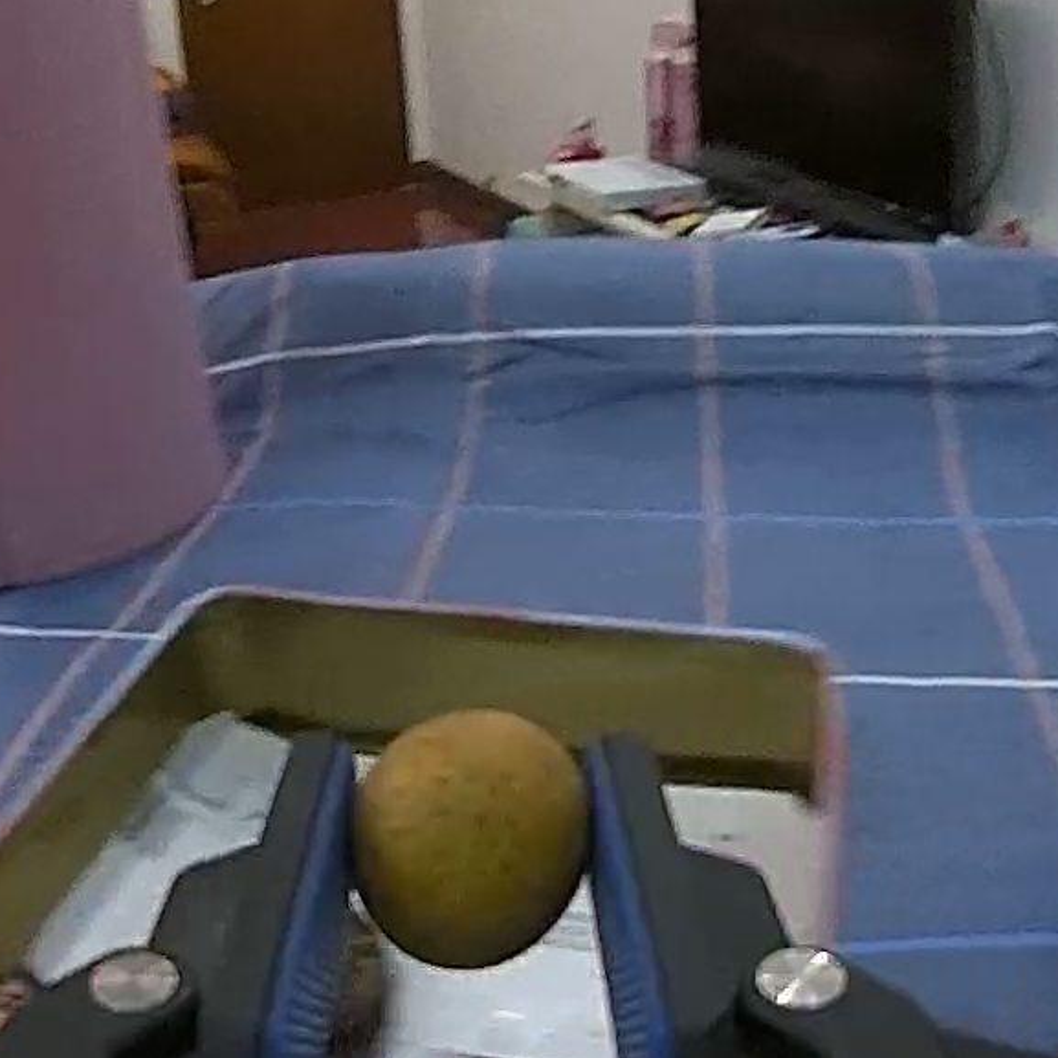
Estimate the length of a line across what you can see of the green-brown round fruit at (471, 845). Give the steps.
Actual span ~ 2.7 cm
Edge pixels: (471, 708), (471, 969)
Span in the image = 969 - 708 = 261 px
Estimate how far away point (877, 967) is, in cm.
20.5
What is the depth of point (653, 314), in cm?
43.4
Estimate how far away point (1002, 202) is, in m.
1.63
